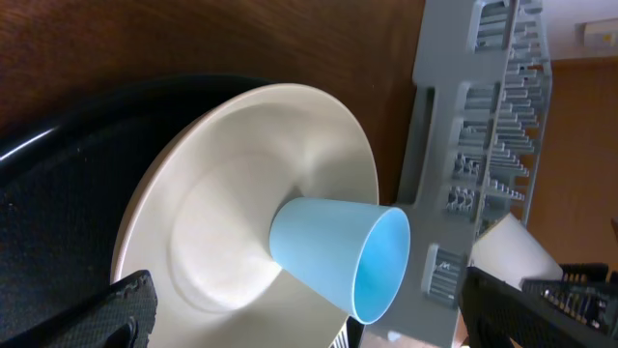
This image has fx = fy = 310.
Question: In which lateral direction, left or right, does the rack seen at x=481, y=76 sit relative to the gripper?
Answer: right

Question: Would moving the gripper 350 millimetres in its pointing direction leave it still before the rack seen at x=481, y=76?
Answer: no

